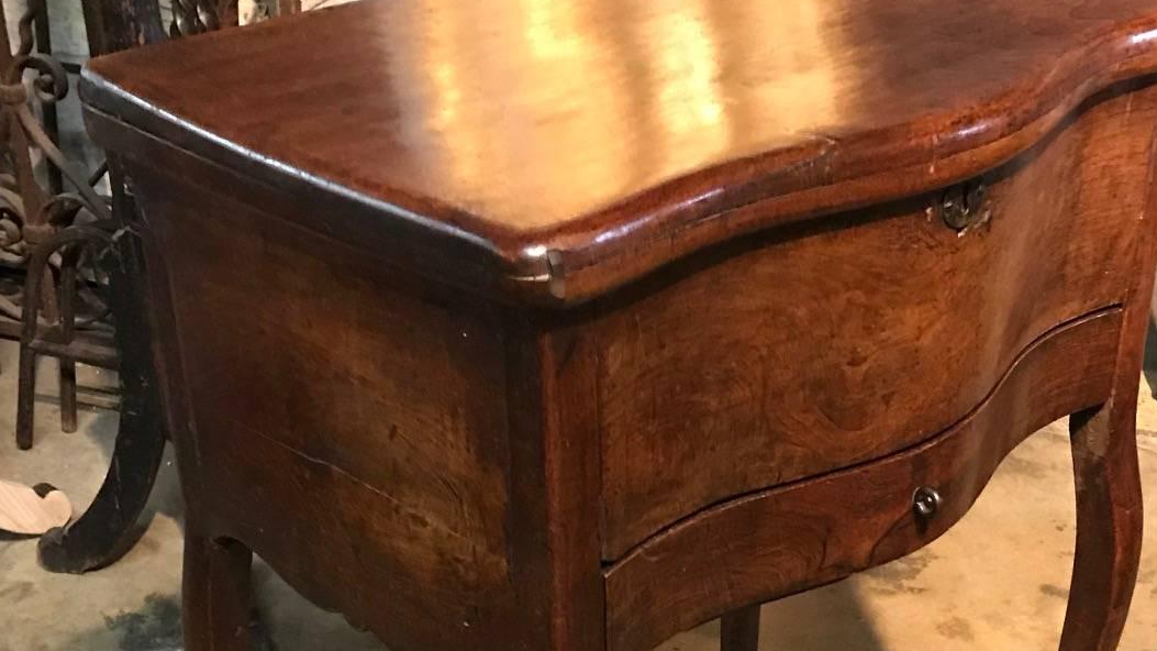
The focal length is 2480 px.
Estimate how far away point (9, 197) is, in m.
2.715
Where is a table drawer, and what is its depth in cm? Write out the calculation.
Pixel: (859, 323)
Edges: (602, 461), (1152, 160)
Span in the image = sqrt((1152 - 602)^2 + (461 - 160)^2) = 627 px
Physical span: about 32.2 cm
Depth = focal length * physical span / span in the image = 2480 * 32.2 / 627 = 127.4 cm
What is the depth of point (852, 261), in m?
1.245
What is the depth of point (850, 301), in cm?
125.8
